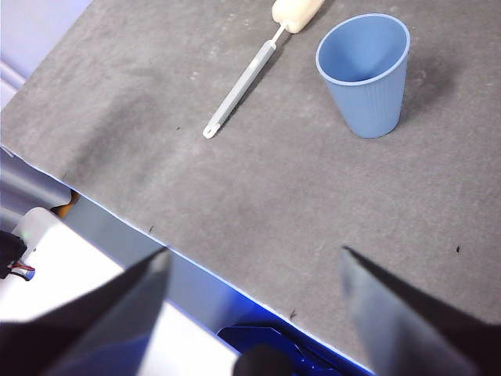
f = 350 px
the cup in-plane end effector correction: right: 11.1cm, up: 6.8cm
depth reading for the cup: 36.7cm
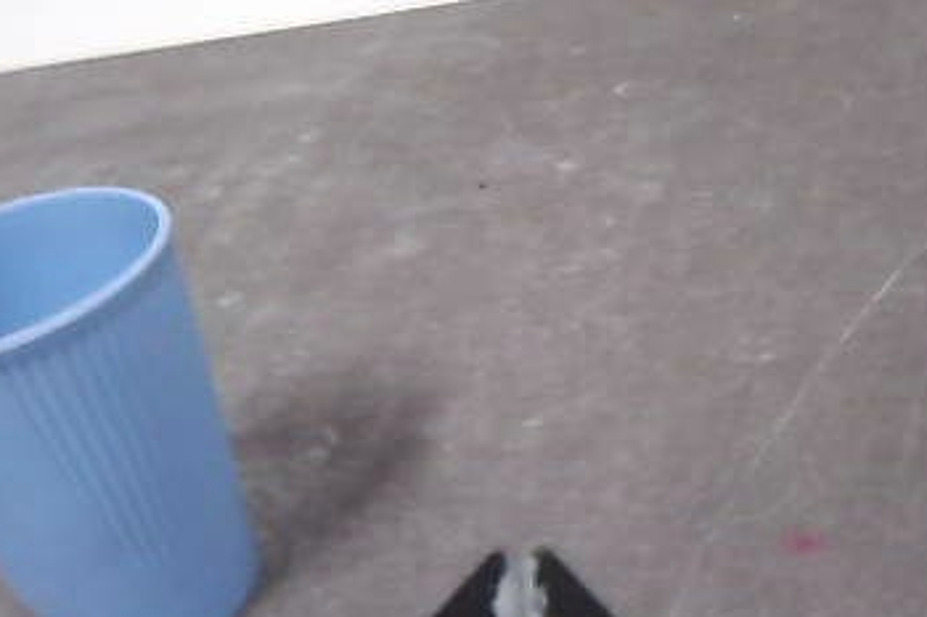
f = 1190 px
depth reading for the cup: 25.0cm
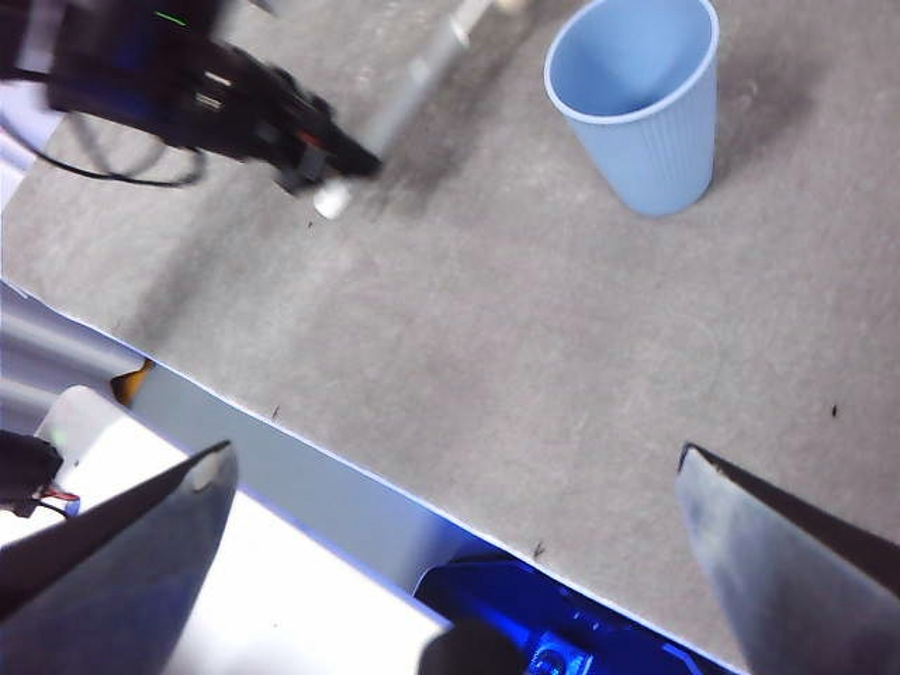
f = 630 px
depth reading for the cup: 35.6cm
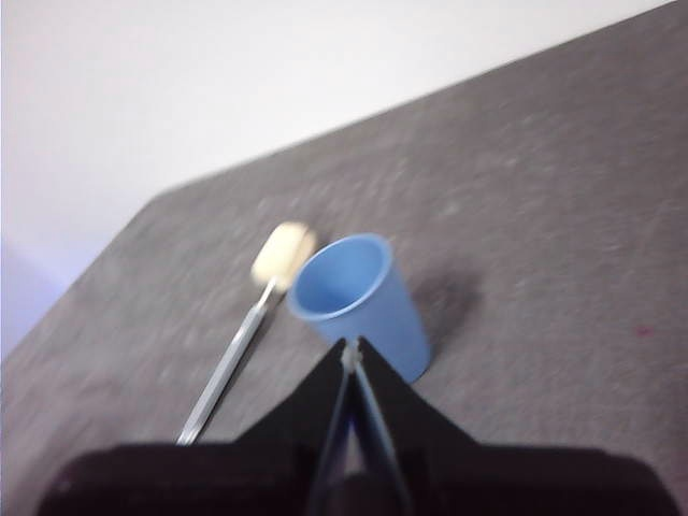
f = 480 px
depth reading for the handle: 45.8cm
